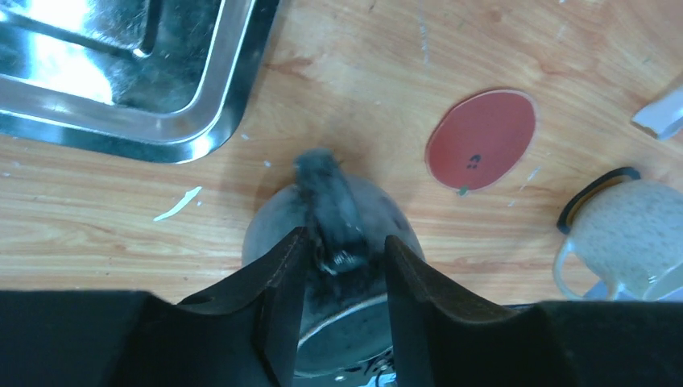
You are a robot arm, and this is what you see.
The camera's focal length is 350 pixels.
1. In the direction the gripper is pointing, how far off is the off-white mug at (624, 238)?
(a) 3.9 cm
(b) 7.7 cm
b
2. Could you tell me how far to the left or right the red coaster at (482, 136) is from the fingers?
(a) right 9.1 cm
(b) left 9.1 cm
a
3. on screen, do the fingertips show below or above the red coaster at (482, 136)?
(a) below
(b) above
a
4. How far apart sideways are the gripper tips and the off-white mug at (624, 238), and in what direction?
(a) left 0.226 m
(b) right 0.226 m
b
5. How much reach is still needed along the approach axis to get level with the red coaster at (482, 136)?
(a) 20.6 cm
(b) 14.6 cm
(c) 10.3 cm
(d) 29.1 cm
c
